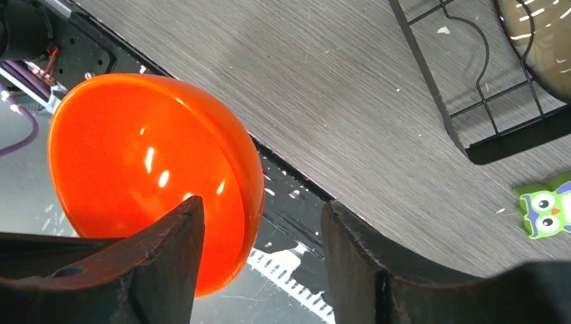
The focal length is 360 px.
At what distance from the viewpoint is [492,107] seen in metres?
0.336

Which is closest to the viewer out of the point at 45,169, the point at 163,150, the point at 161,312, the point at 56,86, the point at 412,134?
the point at 161,312

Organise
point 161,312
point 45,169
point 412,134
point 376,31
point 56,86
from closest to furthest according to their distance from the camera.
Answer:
point 161,312, point 376,31, point 412,134, point 56,86, point 45,169

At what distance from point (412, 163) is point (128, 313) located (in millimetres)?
340

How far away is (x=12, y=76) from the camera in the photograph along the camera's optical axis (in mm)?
432

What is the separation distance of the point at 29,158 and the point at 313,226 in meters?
0.389

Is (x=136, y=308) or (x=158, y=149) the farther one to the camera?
(x=158, y=149)

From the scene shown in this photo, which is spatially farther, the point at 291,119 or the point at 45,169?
the point at 45,169

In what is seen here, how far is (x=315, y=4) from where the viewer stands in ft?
1.114

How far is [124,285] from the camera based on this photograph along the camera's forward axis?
0.219 ft

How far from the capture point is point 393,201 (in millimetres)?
384

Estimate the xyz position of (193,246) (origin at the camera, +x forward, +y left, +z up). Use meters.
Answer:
(0.128, 0.033, -0.030)

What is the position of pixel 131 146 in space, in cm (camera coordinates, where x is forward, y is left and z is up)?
(18.6, 8.2, 0.8)

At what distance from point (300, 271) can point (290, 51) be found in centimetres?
25.1

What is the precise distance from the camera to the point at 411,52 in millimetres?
337

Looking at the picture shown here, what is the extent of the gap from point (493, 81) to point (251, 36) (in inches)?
9.01

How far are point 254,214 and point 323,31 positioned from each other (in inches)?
9.98

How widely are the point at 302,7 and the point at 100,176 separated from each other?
249mm

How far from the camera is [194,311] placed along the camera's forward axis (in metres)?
0.485

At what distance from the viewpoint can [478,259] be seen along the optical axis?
38.6 centimetres

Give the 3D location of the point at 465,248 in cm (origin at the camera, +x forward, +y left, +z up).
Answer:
(38.4, -18.9, -9.1)

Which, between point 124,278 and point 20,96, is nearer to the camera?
point 124,278

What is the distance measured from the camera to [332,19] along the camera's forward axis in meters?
0.341
